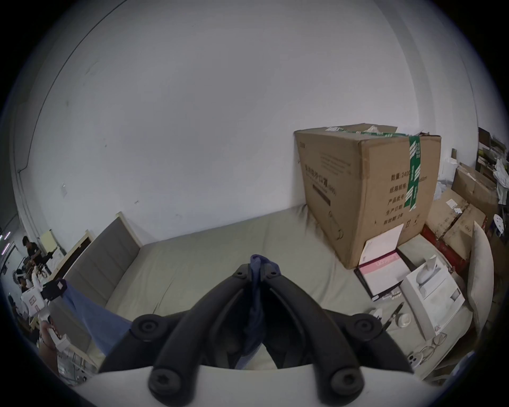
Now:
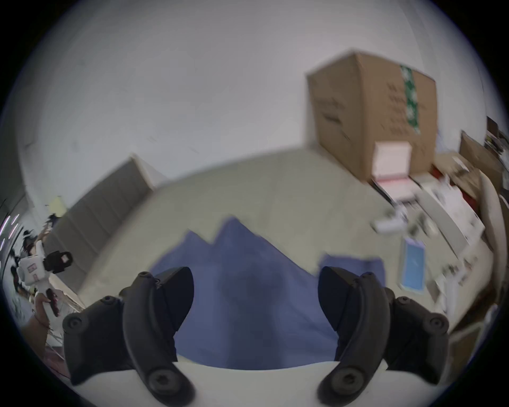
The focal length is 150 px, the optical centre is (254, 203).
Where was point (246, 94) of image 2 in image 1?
[228, 159]
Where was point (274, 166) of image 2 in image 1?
[260, 243]
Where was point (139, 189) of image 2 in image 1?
[128, 249]
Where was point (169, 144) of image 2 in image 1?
[154, 208]
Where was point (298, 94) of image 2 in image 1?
[285, 155]
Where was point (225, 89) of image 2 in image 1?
[205, 154]
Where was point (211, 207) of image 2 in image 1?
[200, 295]
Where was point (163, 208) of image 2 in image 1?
[154, 282]
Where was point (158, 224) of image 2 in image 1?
[152, 302]
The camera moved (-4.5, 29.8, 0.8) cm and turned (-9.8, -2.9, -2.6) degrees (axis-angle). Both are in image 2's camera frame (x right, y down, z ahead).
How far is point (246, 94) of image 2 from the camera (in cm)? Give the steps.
Same point in image 1: (228, 159)
Lens distortion: too large to triangulate
Estimated depth: about 82.3 cm
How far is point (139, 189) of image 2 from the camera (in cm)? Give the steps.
Same point in image 1: (128, 249)
Lens distortion: too large to triangulate
Estimated depth: about 105.2 cm
